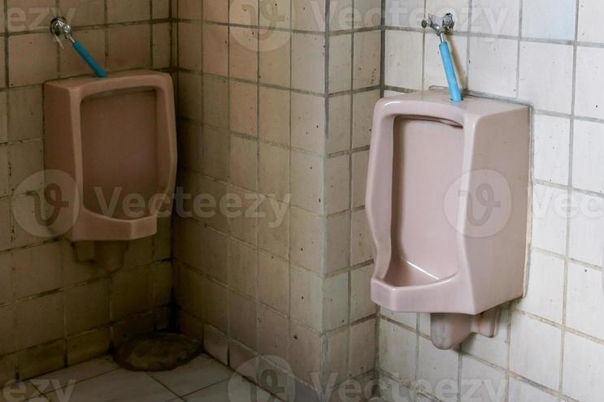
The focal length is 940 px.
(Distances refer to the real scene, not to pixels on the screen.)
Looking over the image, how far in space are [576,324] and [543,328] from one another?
0.10m

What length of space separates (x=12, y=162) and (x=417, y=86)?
1.19 m

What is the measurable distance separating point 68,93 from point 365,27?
85 cm

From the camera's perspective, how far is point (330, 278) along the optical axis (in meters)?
2.59

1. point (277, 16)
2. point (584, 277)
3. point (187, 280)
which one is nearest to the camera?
point (584, 277)

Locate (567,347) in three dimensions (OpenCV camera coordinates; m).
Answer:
(0.63, 0.35, 2.23)

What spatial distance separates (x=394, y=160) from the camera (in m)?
2.41

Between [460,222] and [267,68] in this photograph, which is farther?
[267,68]

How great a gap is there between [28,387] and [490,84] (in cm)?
163

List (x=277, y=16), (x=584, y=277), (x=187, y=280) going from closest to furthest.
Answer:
(x=584, y=277) < (x=277, y=16) < (x=187, y=280)

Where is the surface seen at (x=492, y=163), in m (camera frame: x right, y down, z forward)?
(0.44, -0.09, 2.19)

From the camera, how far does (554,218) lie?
223cm

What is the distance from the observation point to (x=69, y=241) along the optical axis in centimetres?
291

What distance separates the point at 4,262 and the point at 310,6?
1170 millimetres

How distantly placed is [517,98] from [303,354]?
0.95 m

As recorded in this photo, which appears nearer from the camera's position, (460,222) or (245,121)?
(460,222)

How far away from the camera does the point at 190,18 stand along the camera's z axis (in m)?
2.92

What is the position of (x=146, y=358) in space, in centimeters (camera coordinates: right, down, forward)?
(-49, 50, 299)

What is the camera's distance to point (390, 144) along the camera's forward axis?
7.76 ft

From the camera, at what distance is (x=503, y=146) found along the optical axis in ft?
7.21

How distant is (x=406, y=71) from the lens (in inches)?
99.3

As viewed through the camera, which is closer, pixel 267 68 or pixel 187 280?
pixel 267 68

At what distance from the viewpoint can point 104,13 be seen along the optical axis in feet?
9.38
